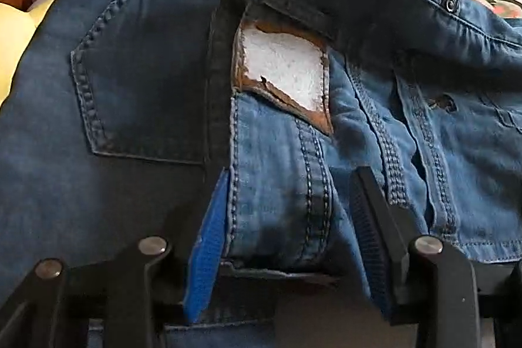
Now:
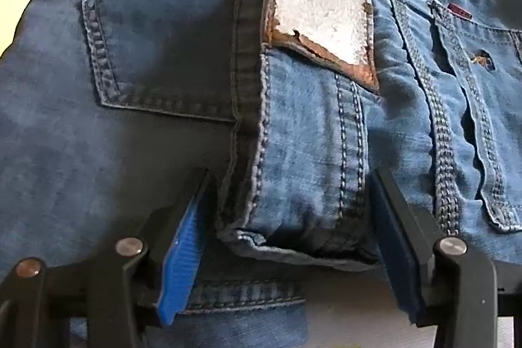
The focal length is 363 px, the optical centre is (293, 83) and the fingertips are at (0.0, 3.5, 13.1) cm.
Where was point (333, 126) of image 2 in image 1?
[298, 160]
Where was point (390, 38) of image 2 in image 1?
[344, 87]
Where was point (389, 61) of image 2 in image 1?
[343, 107]
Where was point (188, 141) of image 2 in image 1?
[168, 184]
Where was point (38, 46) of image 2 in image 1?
[33, 98]
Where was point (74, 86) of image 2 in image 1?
[67, 136]
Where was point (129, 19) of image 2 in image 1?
[113, 72]
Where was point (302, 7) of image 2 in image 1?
[267, 57]
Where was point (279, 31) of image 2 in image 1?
[247, 77]
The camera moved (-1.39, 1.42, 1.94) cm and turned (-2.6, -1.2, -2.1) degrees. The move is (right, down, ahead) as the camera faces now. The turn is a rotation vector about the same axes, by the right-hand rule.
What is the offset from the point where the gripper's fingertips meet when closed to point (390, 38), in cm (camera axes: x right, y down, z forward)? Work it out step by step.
In image 1: (344, 87)
Lens distortion: too large to triangulate
Depth: about 16.5 cm
Right of the camera: about 4.6 cm
Down from the camera: about -2.1 cm
Offset = (right, down, depth) - fingertips = (4.6, -2.1, 16.5) - (0.0, 3.5, 13.1) = (4.6, -5.6, 3.4) cm
If I closed now, would that point be between the fingertips? no
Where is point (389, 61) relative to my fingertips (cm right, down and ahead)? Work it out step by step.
In image 1: (343, 107)
Lens distortion: small
With the camera's turn undone = (343, 107) rotated by (2.6, 1.2, 2.1) degrees = (350, 93)
Disparity in x = 350 - 389 = -39 px
Pixels from centre = 350 - 293 = 57 px
Depth = (focal length * move right - pixels from centre * move ahead) / disparity = (363 * (-1.39) - 57 * 1.94) / (-39) = (-504.57 - 110.58) / (-39) = -615.15 / (-39) = 15.8 cm
Right of the camera = (x - centre x) * depth / focal length = (389 - 293) * 15.8 / 363 = 4.2 cm
Down from the camera = (y - centre y) * depth / focal length = (61 - 83) * 15.8 / 363 = -1.0 cm
Offset = (right, down, depth) - fingertips = (4.2, -1.0, 15.8) - (0.0, 3.5, 13.1) = (4.2, -4.5, 2.7) cm
If I closed now, would that point be between the fingertips? no
